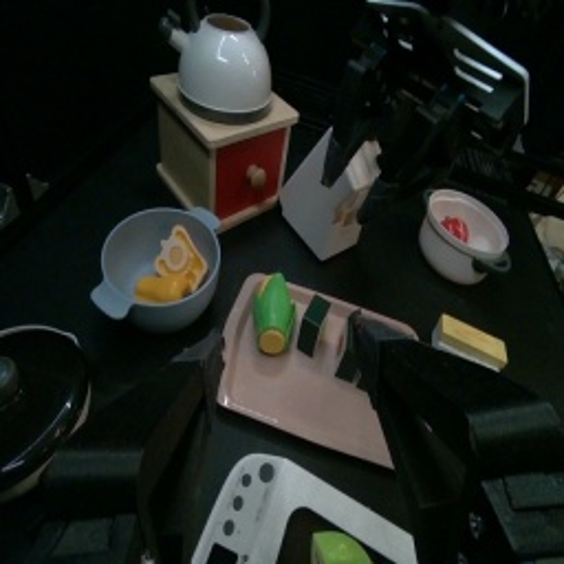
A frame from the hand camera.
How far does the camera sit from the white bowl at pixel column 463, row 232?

48.7 centimeters

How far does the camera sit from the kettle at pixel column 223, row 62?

40.4 centimeters

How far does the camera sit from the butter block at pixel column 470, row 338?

38.1 centimeters

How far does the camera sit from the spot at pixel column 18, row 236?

40.6 centimeters

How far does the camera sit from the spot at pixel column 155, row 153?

56.2 centimeters

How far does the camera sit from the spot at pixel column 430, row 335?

42.5 centimeters

